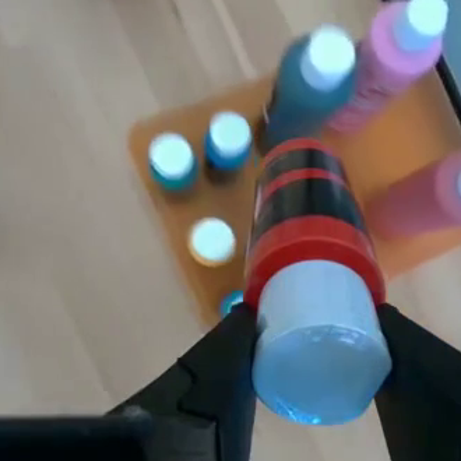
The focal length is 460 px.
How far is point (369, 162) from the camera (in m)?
0.427
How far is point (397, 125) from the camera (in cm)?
43.3
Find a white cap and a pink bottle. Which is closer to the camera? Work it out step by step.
White cap: at (327, 57), depth ≈ 25.3 cm
Pink bottle: at (451, 194), depth ≈ 28.7 cm
Depths: 25.3 < 28.7
Answer: white cap
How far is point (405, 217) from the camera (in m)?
0.347
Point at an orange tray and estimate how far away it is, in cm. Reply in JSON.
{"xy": [414, 133], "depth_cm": 43.5}
